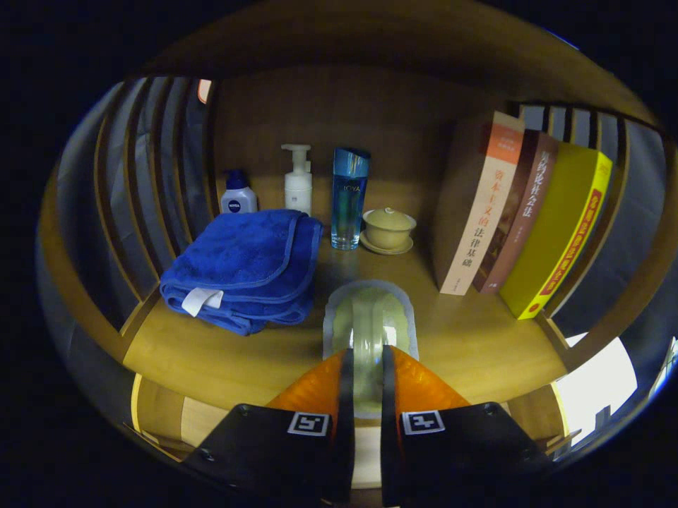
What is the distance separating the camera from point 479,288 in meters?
0.305

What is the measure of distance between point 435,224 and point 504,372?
0.315 m

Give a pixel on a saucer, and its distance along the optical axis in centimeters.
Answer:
[395, 251], 37.9 centimeters

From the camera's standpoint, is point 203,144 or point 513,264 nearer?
point 513,264

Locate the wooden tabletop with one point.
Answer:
(473, 346)

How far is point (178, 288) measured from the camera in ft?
0.737

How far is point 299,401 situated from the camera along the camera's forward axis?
0.079 m

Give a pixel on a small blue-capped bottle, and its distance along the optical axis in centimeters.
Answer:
(237, 195), 37.4 centimeters

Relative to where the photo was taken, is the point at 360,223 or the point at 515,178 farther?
the point at 360,223

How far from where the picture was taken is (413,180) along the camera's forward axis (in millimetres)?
393

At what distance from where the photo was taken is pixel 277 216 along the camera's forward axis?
0.296 m

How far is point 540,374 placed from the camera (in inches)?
6.20

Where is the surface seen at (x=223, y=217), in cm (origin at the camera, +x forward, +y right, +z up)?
(32.9, -18.3, 6.6)

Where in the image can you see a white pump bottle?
[297,180]

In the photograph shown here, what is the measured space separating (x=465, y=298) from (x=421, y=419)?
0.287 metres

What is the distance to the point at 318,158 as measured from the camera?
0.378 meters

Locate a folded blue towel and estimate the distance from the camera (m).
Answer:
[244, 271], 0.237 m

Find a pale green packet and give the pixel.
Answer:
(370, 328)

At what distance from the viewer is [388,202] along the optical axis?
16.58 inches

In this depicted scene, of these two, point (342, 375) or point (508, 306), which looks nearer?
point (342, 375)

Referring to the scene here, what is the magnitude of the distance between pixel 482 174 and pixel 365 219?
0.209 meters

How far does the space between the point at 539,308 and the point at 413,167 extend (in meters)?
0.347

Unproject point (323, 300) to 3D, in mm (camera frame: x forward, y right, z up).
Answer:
(293, -20, -68)
